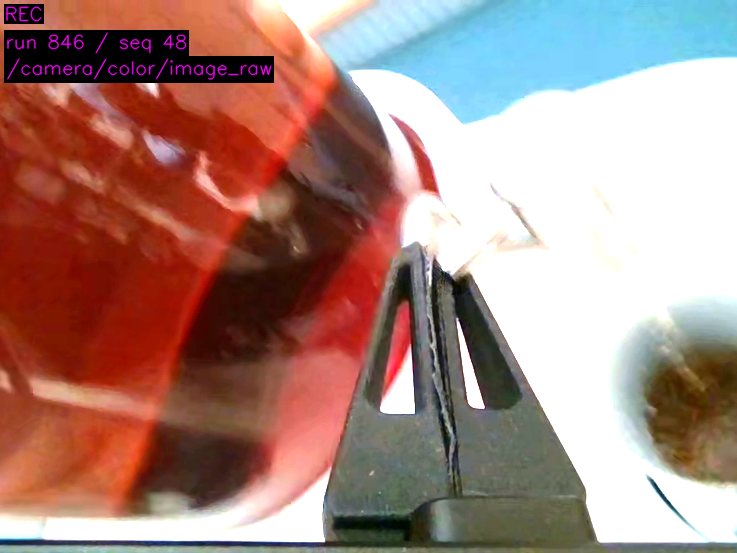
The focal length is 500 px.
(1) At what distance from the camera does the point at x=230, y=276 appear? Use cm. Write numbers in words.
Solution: thirteen centimetres
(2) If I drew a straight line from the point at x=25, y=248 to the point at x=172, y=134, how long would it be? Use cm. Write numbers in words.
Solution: four centimetres
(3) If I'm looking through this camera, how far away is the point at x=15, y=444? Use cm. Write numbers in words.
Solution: eleven centimetres
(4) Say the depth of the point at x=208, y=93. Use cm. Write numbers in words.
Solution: twelve centimetres
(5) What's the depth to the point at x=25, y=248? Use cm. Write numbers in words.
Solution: ten centimetres
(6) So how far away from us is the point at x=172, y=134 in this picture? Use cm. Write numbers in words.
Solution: twelve centimetres
